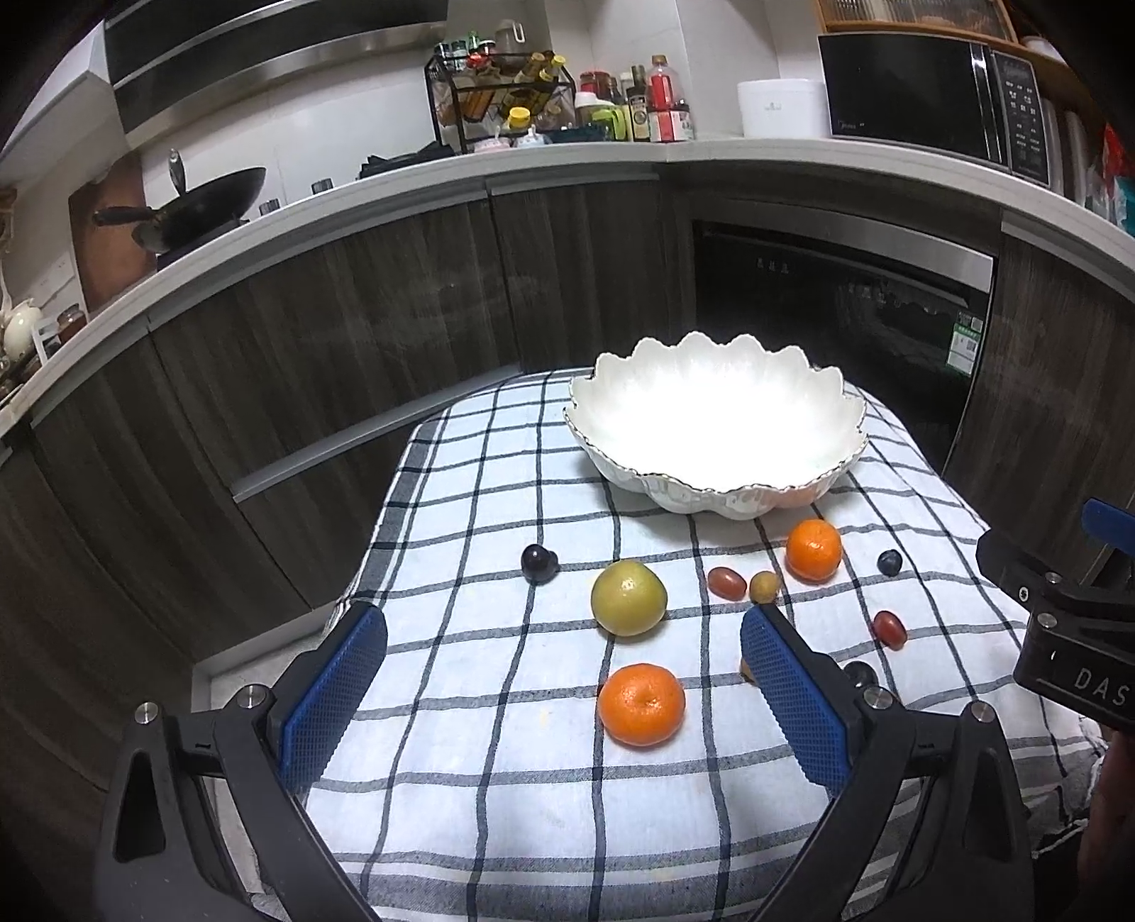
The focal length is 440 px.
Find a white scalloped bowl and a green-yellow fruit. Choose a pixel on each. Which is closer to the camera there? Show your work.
White scalloped bowl: at (738, 430), depth ≈ 43.0 cm
Green-yellow fruit: at (628, 596), depth ≈ 25.2 cm
Comparison: 25.2 < 43.0
Answer: green-yellow fruit
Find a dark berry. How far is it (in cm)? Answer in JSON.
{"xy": [538, 562], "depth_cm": 31.1}
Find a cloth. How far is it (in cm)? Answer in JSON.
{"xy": [474, 789], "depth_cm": 19.8}
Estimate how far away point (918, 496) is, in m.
0.304
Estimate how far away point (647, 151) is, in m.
0.636
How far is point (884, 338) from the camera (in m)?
0.503
